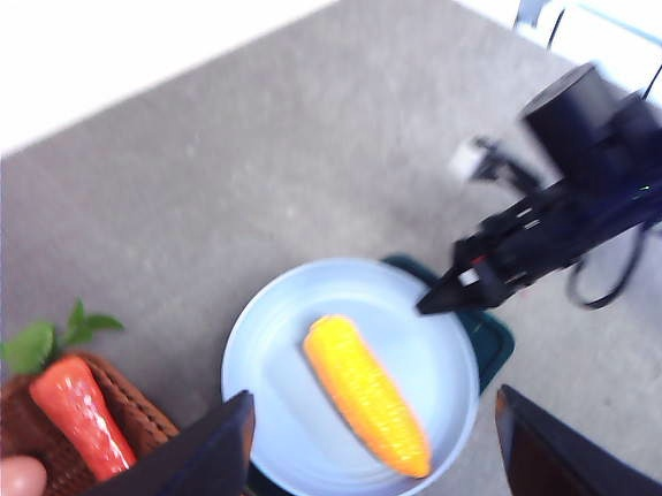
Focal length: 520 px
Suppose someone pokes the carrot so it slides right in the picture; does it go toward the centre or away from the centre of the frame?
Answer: Toward the centre.
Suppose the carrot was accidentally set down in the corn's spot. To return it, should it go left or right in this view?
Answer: Left.
